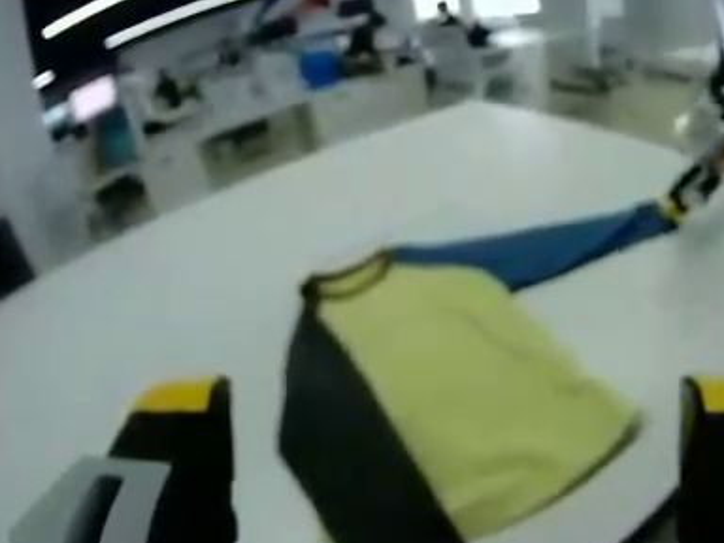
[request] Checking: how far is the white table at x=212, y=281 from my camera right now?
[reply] Estimated at 71.8 centimeters.
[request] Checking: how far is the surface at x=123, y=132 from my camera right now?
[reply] Estimated at 200.0 centimeters.
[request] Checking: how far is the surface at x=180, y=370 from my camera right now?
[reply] Estimated at 53.8 centimeters.
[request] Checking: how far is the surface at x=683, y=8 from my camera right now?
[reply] Estimated at 267.3 centimeters.
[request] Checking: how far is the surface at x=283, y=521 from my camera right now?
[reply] Estimated at 32.4 centimeters.
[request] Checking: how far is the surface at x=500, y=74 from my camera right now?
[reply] Estimated at 222.2 centimeters.
